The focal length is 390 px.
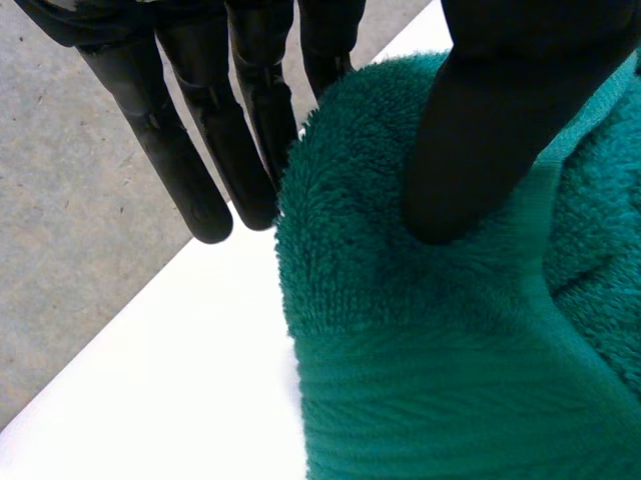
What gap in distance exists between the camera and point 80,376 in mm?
485

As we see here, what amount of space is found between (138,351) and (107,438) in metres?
0.105

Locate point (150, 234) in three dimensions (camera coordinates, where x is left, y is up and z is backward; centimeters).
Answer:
(25.2, 1.3, -57.9)

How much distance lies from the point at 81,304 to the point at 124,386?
0.223 metres

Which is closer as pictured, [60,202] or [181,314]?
[181,314]

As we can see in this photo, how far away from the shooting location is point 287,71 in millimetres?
643

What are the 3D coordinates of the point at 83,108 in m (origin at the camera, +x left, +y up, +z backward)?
(0.312, 0.178, -0.512)

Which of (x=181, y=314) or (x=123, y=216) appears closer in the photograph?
(x=181, y=314)

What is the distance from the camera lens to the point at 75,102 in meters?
0.506

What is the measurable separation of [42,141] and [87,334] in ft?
0.882

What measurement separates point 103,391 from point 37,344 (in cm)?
20.1

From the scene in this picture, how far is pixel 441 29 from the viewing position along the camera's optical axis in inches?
22.65

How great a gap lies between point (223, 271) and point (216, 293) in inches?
1.42

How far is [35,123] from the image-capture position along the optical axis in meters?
0.489

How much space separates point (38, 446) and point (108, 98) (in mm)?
425

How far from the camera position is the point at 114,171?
542mm

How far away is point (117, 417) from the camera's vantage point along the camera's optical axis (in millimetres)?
348

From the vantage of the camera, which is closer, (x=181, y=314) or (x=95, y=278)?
(x=181, y=314)

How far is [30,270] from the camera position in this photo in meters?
0.512

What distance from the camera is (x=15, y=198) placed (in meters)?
0.492

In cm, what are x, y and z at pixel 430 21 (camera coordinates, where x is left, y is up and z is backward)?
(-18.2, 37.3, -65.4)
